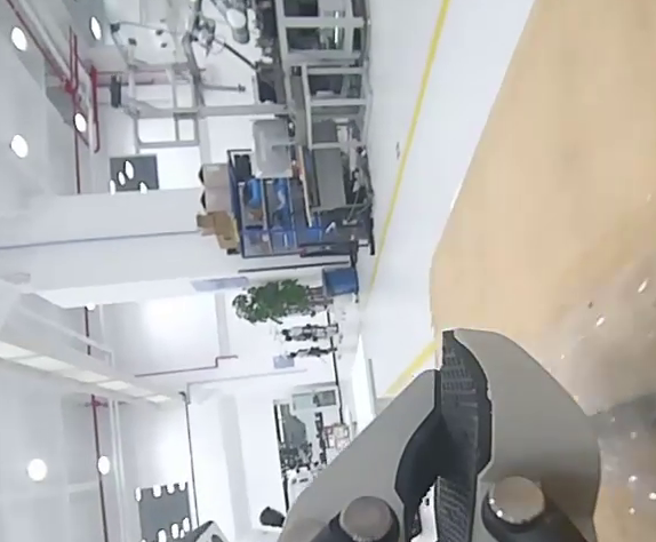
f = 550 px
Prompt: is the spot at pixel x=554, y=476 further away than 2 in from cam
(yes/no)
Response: Yes.

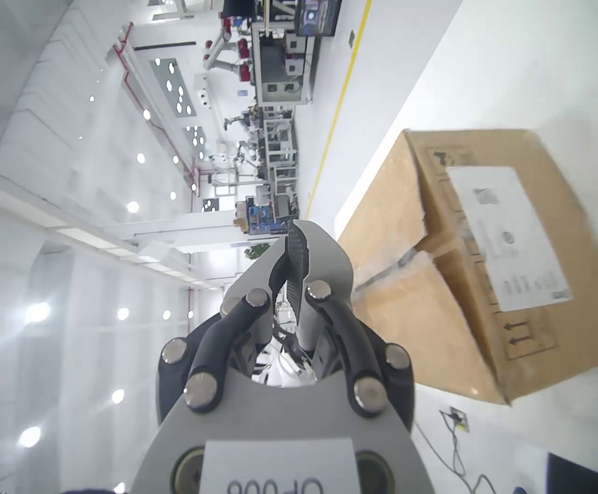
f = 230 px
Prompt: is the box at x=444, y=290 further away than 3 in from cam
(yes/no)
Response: Yes.

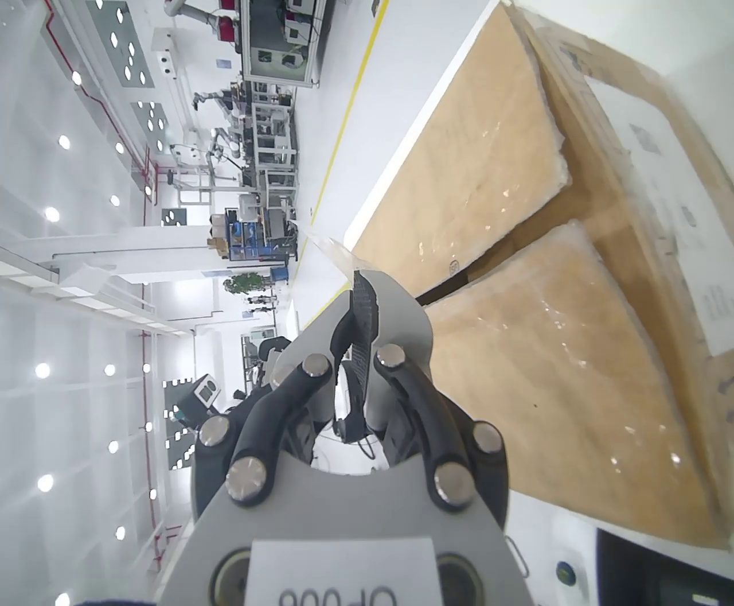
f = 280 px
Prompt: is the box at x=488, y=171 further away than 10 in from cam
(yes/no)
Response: No.

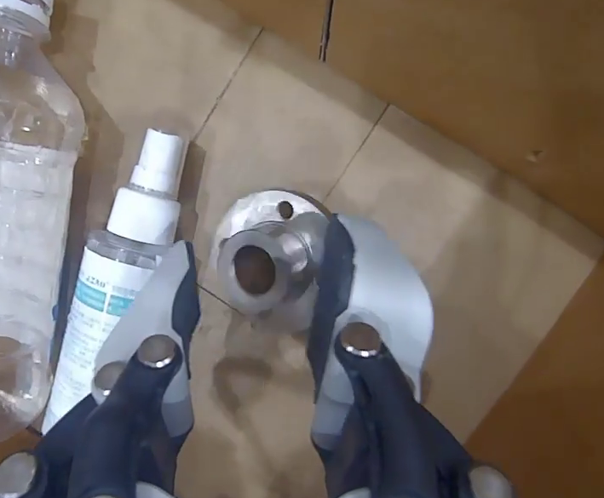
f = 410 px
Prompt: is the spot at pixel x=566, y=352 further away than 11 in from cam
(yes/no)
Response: No.

